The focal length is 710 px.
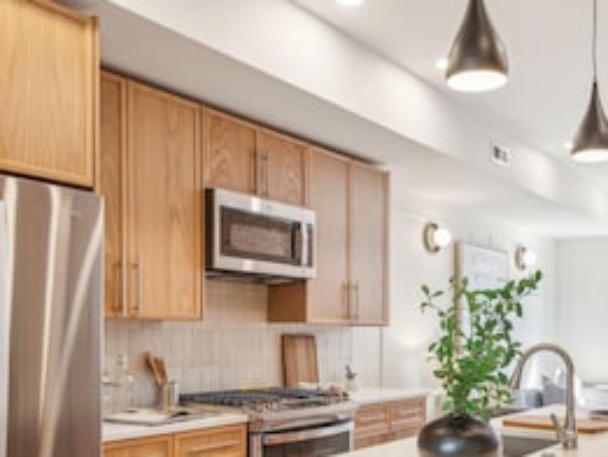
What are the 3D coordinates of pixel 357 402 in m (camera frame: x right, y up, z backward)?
(0.31, -0.98, -3.87)

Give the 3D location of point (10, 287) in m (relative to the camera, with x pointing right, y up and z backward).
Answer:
(-0.87, -0.19, -2.25)

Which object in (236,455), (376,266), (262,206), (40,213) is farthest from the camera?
(376,266)

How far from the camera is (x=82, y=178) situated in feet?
8.37

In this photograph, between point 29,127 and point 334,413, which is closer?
point 29,127

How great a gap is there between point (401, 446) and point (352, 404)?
1.43 metres

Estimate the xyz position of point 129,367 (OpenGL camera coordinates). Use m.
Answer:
(-0.81, -0.67, -3.42)

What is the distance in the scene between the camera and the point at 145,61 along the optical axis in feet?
10.3

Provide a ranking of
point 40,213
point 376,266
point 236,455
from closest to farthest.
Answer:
point 40,213 < point 236,455 < point 376,266

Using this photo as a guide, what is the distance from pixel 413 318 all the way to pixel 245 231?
2.42 m

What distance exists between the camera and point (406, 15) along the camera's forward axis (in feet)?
11.3

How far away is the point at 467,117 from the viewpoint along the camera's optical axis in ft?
15.4

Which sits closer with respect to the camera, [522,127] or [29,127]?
[29,127]

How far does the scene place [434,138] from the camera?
170 inches

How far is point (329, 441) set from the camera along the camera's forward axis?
3.51 metres

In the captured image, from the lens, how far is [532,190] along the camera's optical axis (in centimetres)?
548

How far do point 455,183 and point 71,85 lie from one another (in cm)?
320

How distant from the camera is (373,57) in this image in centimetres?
386

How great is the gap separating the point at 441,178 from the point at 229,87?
2.14 metres

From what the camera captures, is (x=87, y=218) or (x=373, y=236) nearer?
(x=87, y=218)

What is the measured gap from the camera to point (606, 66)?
3.93 m

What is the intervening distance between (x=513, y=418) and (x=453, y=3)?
1.87m

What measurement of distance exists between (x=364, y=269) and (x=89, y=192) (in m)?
2.27
